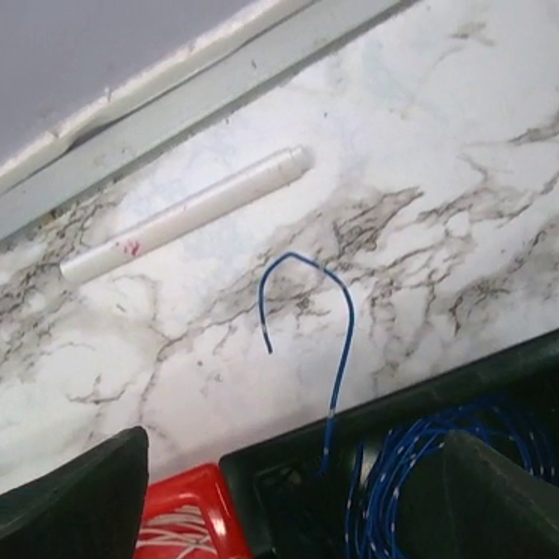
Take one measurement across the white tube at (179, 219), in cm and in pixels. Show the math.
Physical span ≈ 12.6 cm
Endpoints: (65, 277), (311, 153)
Span in pixels = √((311 − 65)² + (277 − 153)²) = 275 px
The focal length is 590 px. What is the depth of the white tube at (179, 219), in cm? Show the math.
Depth = focal length × physical span / span in pixels = 590 × 12.6 / 275 = 27.0 cm
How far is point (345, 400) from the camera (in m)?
0.250
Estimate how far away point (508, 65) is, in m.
0.236
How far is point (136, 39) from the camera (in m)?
0.254
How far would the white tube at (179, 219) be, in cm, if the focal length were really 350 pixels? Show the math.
Depth = focal length × physical span / span in pixels = 350 × 12.6 / 275 = 16.0 cm
